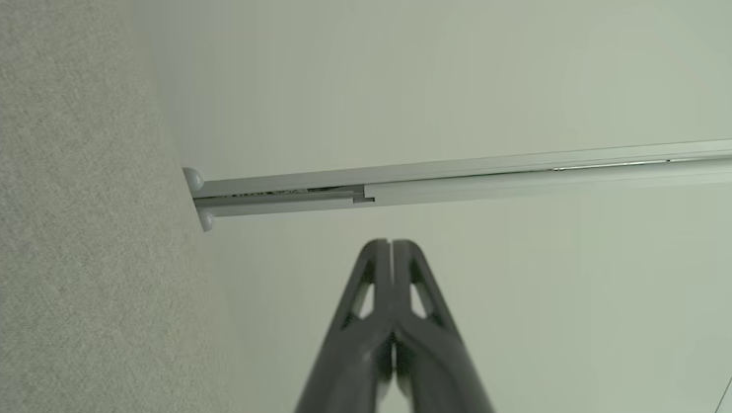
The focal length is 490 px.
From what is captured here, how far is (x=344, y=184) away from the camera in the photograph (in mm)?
755

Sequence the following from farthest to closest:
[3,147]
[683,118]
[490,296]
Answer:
[490,296], [683,118], [3,147]

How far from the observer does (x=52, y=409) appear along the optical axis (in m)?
0.213

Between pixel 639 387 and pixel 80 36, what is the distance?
1077 millimetres

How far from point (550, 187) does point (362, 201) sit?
29.3 cm

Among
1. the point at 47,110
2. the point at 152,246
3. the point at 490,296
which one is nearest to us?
the point at 47,110

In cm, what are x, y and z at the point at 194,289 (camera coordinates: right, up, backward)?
(-12.7, -6.2, -37.3)

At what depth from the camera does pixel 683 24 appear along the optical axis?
598 mm

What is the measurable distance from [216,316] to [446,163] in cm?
42.7

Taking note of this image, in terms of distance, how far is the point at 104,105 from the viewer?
277 mm

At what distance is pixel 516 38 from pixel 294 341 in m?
0.673

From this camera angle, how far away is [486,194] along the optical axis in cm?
75.1

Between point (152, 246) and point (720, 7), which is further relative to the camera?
point (720, 7)

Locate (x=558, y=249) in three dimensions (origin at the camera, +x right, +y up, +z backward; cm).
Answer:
(32.5, -7.4, -80.0)

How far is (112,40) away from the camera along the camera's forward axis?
29.4 cm

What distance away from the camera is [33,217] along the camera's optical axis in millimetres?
212

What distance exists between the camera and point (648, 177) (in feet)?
2.248

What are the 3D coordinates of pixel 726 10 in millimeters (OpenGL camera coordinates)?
(471, 256, -583)

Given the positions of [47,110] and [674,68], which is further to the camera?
[674,68]

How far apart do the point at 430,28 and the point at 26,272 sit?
54.1 cm

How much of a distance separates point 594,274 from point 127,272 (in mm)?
756

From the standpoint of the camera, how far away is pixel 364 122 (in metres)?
0.704

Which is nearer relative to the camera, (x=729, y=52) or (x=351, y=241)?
(x=729, y=52)
